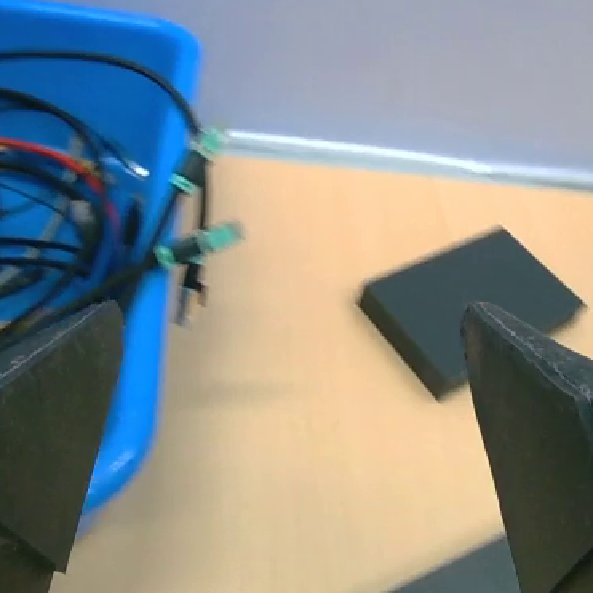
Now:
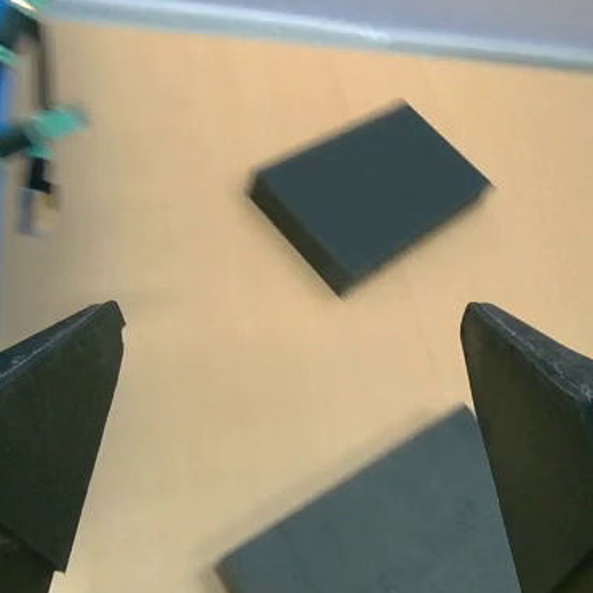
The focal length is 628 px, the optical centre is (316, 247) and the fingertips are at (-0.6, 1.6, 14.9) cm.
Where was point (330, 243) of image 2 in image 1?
[425, 346]
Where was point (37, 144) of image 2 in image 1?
[203, 252]
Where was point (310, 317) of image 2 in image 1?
[409, 415]
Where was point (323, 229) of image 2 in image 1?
[423, 336]
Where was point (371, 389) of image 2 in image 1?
[465, 488]
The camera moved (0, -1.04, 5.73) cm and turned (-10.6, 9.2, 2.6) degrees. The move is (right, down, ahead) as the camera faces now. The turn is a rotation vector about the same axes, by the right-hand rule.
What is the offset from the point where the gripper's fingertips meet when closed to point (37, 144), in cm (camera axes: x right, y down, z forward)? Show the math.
Same point in image 1: (203, 252)
Lens distortion: small
Without the rotation = (203, 252) rotated by (10.6, -9.2, -2.6) degrees = (90, 140)
Disparity in x = 90 − 37 = 53 px
Pixels from centre = 90 − 316 = -226 px
Depth = (focal length × move right − pixels from centre × move ahead) ÷ disparity = (628 × 0 − (-226) × 5.73) ÷ 53 = (0 − (-1294.98)) ÷ 53 = 1294.98 ÷ 53 = 24.4 cm
Right of the camera = (x − centre x) × depth ÷ focal length = (37 − 316) × 24.4 ÷ 628 = -10.8 cm
Down from the camera = (y − centre y) × depth ÷ focal length = (144 − 247) × 24.4 ÷ 628 = -4.0 cm
Offset = (right, down, depth) − fingertips = (-10.8, -4.0, 24.4) − (-0.6, 1.6, 14.9) = (-10.2, -5.6, 9.5) cm
Is that point where the fingertips would close? no
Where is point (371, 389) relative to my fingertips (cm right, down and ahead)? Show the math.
Same point in image 1: (465, 488)
Lens distortion: small
Without the rotation = (465, 488) rotated by (10.6, -9.2, -2.6) degrees = (364, 354)
Disparity in y = 354 − 389 = -35 px
Pixels from centre = 354 − 247 = 107 px
Depth = (focal length × move down − pixels from centre × move ahead) ÷ disparity = (628 × (-1.04) − 107 × 5.73) ÷ (-35) = (-653.12 − 613.11) ÷ (-35) = -1266.23 ÷ (-35) = 36.2 cm
Right of the camera = (x − centre x) × depth ÷ focal length = (371 − 316) × 36.2 ÷ 628 = 3.2 cm
Down from the camera = (y − centre y) × depth ÷ focal length = (389 − 247) × 36.2 ÷ 628 = 8.2 cm
Offset = (right, down, depth) − fingertips = (3.2, 8.2, 36.2) − (-0.6, 1.6, 14.9) = (3.8, 6.6, 21.3) cm
Is that point where the fingertips would close? no
